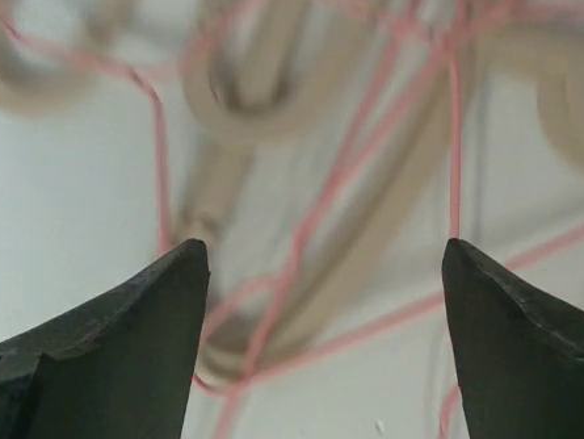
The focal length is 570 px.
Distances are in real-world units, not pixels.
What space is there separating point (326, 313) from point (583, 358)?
0.230 metres

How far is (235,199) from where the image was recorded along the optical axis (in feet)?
1.020

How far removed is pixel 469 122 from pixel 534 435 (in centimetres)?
22.3

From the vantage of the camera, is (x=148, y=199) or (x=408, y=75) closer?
(x=408, y=75)

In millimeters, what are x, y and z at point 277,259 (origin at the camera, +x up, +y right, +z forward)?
(-21, -7, 307)

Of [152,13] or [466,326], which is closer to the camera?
[466,326]

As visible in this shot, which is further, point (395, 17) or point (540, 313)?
point (395, 17)

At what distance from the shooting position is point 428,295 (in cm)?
28.8

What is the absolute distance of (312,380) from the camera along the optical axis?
11.96 inches

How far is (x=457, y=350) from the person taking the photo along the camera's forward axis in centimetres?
13.1

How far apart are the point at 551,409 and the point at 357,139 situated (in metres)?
0.230

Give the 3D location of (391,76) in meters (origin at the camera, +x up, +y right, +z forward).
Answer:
(0.075, 0.053, 0.291)

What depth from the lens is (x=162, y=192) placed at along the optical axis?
12.78 inches

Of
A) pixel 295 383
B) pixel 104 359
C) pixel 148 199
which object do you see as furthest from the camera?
pixel 148 199

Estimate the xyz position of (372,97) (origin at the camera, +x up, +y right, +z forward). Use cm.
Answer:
(6.4, 4.3, 29.4)

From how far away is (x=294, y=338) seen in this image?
0.300m

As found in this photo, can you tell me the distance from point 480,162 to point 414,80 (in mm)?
55

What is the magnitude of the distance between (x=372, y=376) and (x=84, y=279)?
0.173m

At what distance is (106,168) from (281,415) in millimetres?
170

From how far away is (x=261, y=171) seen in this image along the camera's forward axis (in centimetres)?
30.9

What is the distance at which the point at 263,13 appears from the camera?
30.5 cm

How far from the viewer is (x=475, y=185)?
0.927 ft

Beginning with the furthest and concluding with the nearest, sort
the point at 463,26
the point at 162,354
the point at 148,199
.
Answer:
1. the point at 148,199
2. the point at 463,26
3. the point at 162,354
